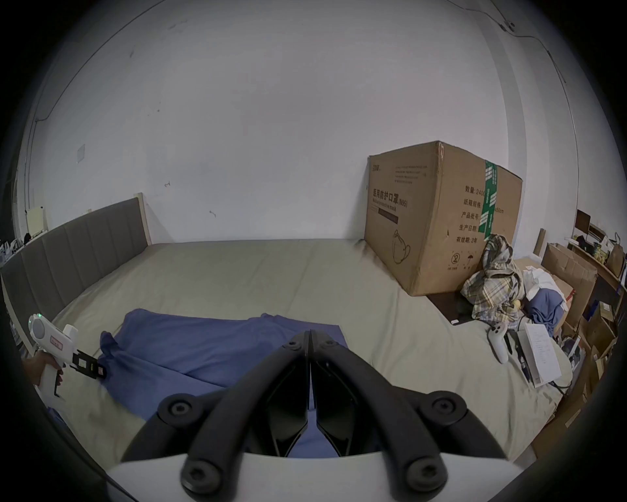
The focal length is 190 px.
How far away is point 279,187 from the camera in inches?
38.71

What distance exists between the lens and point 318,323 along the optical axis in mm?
458

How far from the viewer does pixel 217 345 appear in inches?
13.80

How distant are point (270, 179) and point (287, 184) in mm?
102

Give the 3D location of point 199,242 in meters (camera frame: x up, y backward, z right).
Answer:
(0.056, -1.017, -0.715)

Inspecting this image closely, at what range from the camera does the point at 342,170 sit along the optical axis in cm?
96.4

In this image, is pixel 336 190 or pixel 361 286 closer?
pixel 361 286

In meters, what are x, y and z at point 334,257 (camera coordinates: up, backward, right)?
(-0.028, -0.839, 0.095)

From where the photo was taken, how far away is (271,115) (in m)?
0.82

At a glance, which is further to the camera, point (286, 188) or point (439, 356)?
point (286, 188)

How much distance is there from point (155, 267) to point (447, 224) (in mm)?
1216

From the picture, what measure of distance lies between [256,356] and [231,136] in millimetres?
1059

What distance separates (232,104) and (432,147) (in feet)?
3.37

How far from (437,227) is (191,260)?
1021 millimetres

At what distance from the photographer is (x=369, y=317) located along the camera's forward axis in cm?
47.4

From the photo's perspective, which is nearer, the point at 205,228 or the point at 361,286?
the point at 361,286

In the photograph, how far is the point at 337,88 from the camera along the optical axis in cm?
76.7

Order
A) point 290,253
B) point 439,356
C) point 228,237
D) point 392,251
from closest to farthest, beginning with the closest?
point 439,356 → point 392,251 → point 290,253 → point 228,237

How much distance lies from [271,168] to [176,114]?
768 millimetres

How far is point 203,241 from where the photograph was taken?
1060mm

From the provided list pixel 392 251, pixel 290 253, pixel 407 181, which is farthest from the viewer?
pixel 290 253

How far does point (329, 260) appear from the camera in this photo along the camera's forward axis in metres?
0.81

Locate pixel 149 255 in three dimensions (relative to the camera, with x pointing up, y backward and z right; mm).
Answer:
(-21, -836, -991)
